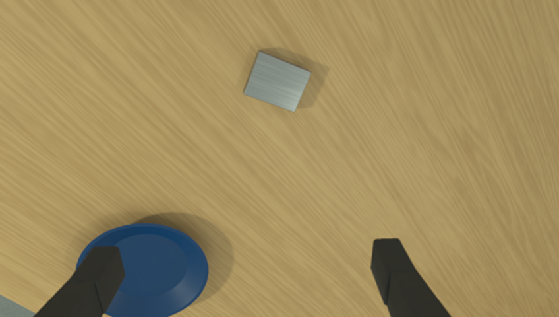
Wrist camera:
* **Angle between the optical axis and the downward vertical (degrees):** 27
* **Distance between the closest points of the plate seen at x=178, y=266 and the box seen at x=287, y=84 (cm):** 17.6
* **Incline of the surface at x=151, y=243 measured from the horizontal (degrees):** 0
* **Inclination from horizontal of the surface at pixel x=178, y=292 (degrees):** 34
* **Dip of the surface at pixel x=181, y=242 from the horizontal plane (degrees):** 34
